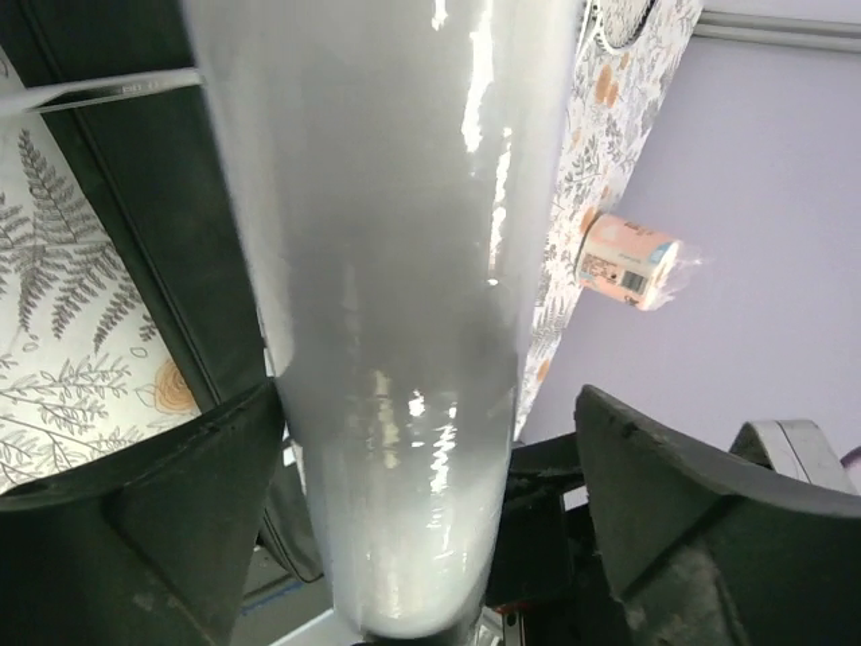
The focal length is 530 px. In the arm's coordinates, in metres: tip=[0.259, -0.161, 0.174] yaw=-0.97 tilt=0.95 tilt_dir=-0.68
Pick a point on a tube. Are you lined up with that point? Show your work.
Tube: pixel (390, 128)
Going straight down, the gripper lands at: (141, 245)
Gap right in the picture ≈ -0.024 m (measured in the arm's xy plane; from this camera angle, the point appears right of the landing spot)
Gap up in the picture ≈ 0.081 m
Picture right, in the arm's axes = (cos(yaw), sin(yaw)) = (cos(-0.97), sin(-0.97)) = (0.565, -0.825)
Picture up, in the arm's axes = (-sin(yaw), cos(yaw)) = (0.825, 0.565)
Move = gap right × picture right + gap up × picture up = -0.024 × (0.565, -0.825) + 0.081 × (0.825, 0.565) = (0.053, 0.066) m
Goal = tip + move = (0.259, -0.161) + (0.053, 0.066) = (0.312, -0.095) m
Length of the move = √(0.053² + 0.066²) = 0.085 m
Lined up (within 0.02 m)? 0.085 ≥ 0.02, so no
